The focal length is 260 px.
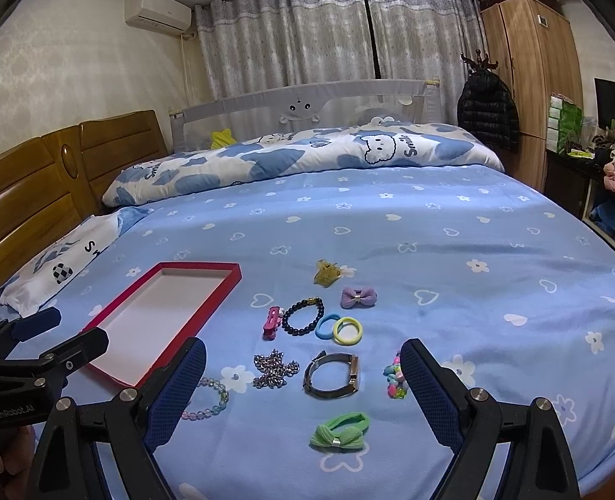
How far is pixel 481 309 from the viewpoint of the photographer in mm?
303

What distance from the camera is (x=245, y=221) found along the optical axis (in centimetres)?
69.4

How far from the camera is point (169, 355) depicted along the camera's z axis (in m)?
0.273

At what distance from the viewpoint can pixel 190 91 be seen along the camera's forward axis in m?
2.018

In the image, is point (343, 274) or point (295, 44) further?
point (295, 44)

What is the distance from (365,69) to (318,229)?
2.066 meters

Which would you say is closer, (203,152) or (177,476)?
(177,476)

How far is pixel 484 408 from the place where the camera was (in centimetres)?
5.6

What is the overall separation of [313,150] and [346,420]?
106.2 cm

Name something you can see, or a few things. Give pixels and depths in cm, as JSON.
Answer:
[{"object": "watch", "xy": [332, 375], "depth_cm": 25.7}, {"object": "soft bedsheet", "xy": [444, 238], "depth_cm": 49.1}]

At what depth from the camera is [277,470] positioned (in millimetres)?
162

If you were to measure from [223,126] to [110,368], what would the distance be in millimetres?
1751

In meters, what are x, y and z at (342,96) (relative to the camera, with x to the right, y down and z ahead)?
(0.230, -0.995, 1.476)

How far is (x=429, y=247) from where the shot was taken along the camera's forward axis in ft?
1.534

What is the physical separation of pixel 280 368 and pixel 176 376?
21.3 cm

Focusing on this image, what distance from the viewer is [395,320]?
1.039ft

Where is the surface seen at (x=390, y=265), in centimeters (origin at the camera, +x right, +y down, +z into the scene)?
(14.3, 2.5, 43.4)

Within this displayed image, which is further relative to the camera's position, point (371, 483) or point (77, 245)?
point (77, 245)
